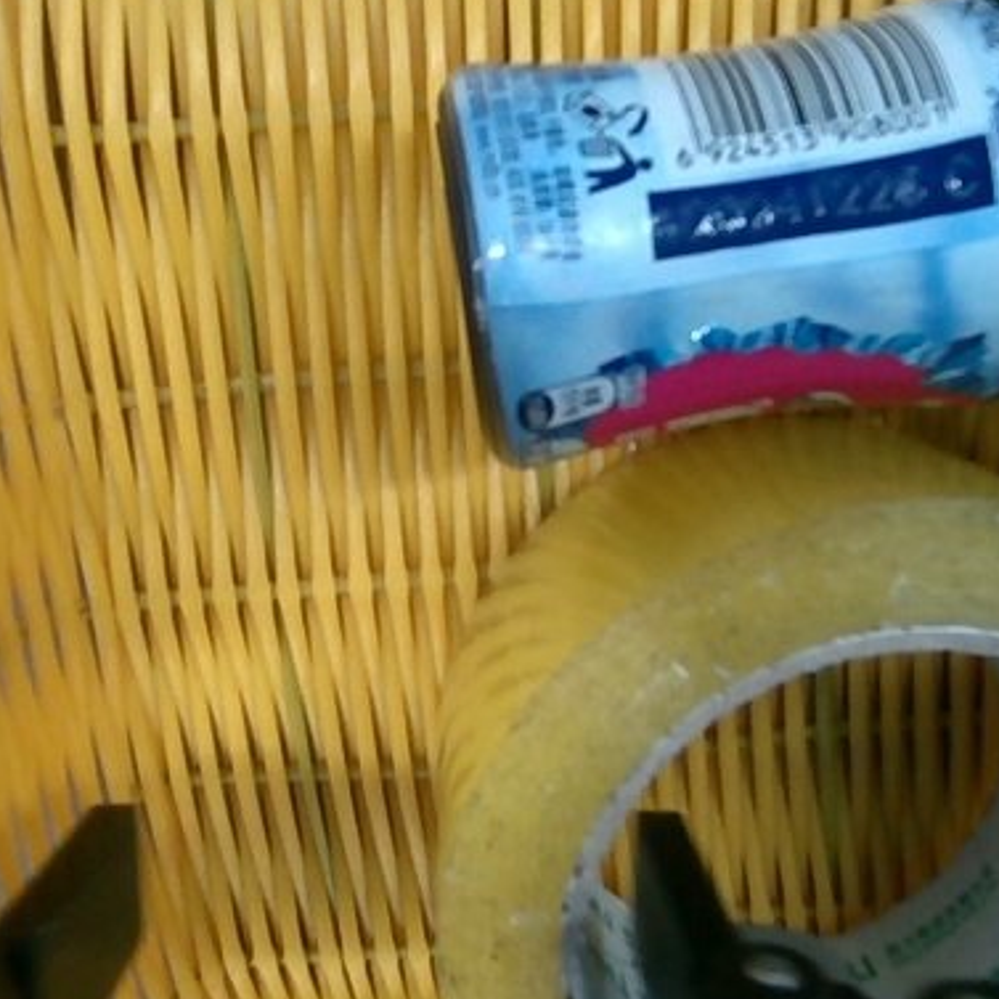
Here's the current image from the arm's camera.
Tell me how the hand must move, in its own frame, to be at the tape. (Unit: cm) Use a full sentence. -> The move that takes the tool tip to the tape, in its own frame, is 4.2 centimetres to the right, 5.6 centimetres up and 4.6 centimetres back.
Robot, how far are your fingertips from the yellow tray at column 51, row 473, in cm? Use a full sentence. -> The Euclidean distance from the gripper fingertips to the yellow tray is 8.0 centimetres.
How far do I need to slide sideways to line up with the small bottle at column 942, row 200, in cm? Use a full sentence. -> The lateral shift required before the jaws line up with the small bottle at column 942, row 200 is 5.9 centimetres to the right.
Need depth of the small bottle at column 942, row 200 from the camera. (Unit: cm) Use a full sentence. -> The estimated depth of the small bottle at column 942, row 200 from the camera is 10.4 centimetres.
up or down in the cam view to aim at the small bottle at column 942, row 200
Use a full sentence. -> Seen from the hand camera, aiming at the small bottle at column 942, row 200 calls for a shift up.
